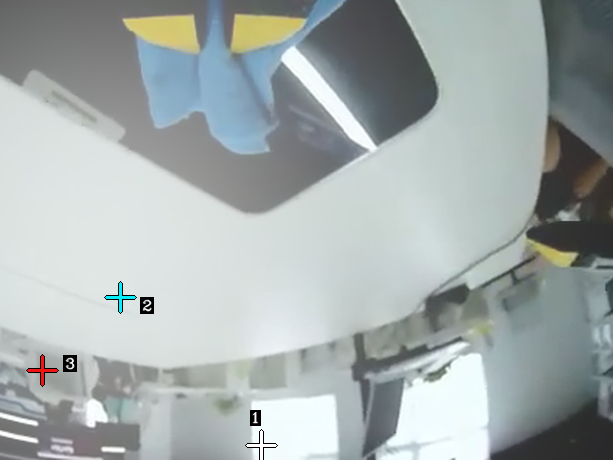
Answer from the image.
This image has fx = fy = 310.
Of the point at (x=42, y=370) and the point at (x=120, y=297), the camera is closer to the point at (x=120, y=297).
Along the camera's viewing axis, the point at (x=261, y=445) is 4.49 m out.
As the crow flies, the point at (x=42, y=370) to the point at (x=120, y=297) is 1.77 m.
